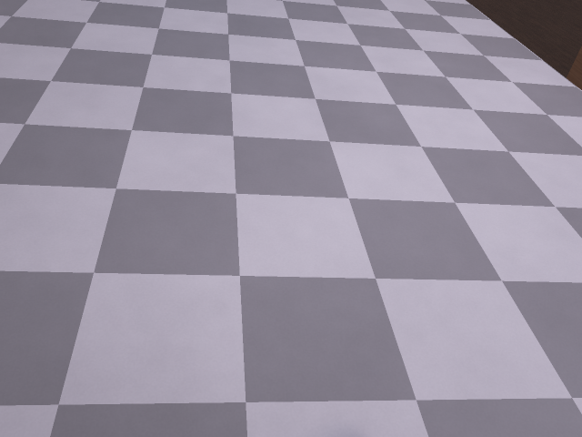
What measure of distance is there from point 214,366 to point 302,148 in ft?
0.476

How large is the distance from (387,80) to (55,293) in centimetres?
27.3

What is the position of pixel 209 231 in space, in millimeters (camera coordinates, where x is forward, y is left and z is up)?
(213, 34, -5)

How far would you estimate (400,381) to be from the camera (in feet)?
0.548

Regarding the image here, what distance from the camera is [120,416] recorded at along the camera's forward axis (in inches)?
5.69

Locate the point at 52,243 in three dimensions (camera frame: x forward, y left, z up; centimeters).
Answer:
(19.5, 9.2, -1.0)

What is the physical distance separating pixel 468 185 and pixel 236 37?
22.3cm

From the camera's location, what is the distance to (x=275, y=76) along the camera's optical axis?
13.75 inches

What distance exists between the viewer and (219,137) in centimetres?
27.5

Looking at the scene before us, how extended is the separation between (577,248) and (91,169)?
0.225 m

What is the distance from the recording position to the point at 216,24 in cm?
41.8

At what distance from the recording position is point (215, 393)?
0.154 m

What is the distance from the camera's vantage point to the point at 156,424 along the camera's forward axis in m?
0.144

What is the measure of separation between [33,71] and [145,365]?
23.0cm

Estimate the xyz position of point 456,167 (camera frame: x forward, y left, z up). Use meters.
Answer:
(0.283, -0.090, 0.028)

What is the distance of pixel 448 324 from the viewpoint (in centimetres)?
19.0

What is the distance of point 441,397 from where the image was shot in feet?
0.540
